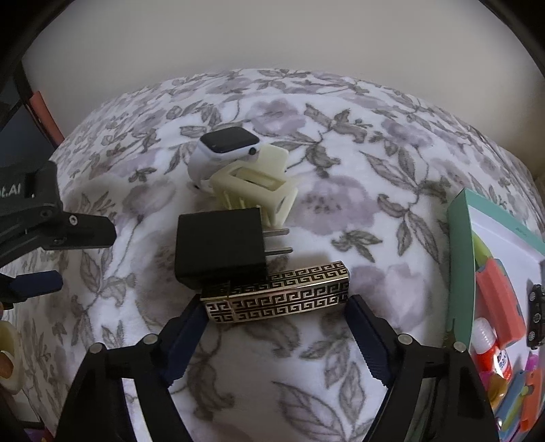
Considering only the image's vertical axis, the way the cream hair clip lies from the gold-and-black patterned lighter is up.
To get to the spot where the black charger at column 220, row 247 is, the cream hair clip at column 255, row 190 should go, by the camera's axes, 18 millimetres left, 33 millimetres down and 13 millimetres back.
